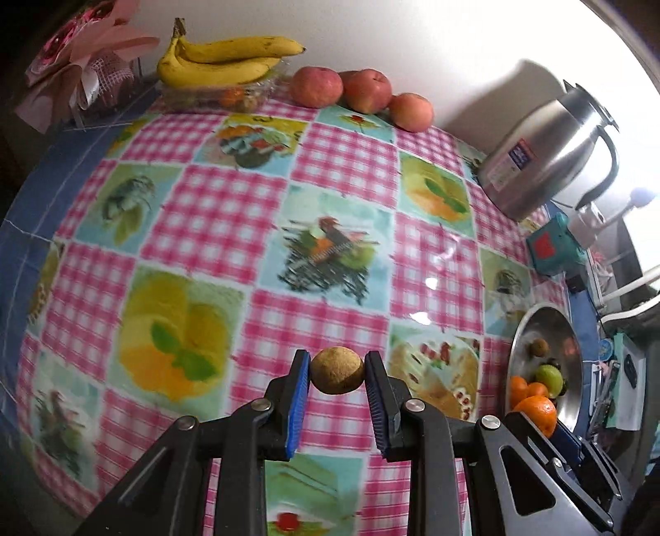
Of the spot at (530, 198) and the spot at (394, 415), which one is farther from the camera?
the spot at (530, 198)
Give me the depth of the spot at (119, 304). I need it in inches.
6.7 inches
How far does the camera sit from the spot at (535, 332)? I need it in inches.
10.7 inches
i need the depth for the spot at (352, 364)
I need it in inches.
4.0 inches
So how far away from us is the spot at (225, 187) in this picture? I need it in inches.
9.1 inches
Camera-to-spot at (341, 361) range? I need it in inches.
4.0 inches
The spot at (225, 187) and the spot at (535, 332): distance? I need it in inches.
17.0 inches
